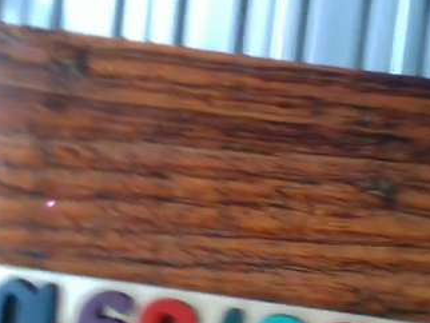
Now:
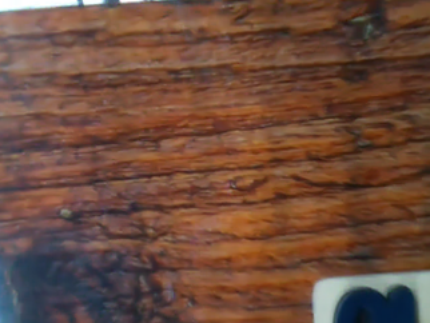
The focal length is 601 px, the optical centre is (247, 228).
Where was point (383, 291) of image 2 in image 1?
[36, 284]
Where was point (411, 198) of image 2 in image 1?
[83, 214]
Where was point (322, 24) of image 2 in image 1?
[36, 58]
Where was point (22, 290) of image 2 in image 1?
out of view
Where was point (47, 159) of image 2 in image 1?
out of view
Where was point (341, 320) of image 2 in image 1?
out of view
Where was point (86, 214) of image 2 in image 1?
out of view
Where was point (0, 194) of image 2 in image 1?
out of view
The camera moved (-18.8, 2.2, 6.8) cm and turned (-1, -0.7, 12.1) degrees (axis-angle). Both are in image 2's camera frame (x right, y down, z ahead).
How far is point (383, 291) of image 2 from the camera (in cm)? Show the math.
In image 1: (36, 284)
Lens distortion: small
Corrected for the turn = (36, 284) rotated by (1, 0.7, -12.1) degrees = (60, 315)
Shift in x = 60 − 383 = -323 px
Pixels from centre = 60 − 247 = -187 px
Depth = (focal length × move right − pixels from centre × move ahead) / shift = (601 × (-18.8) − (-187) × 6.8) / (-323) = (-11298.8 − (-1271.6)) / (-323) = -10027.2 / (-323) = 31.0 cm
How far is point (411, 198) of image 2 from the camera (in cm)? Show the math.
In image 1: (83, 214)
Lens distortion: small
Corrected for the turn = (83, 214) rotated by (1, 0.7, -12.1) degrees = (90, 237)
Shift in x = 90 − 411 = -321 px
Pixels from centre = 90 − 247 = -157 px
Depth = (focal length × move right − pixels from centre × move ahead) / shift = (601 × (-18.8) − (-157) × 6.8) / (-321) = (-11298.8 − (-1067.6)) / (-321) = -10231.2 / (-321) = 31.9 cm
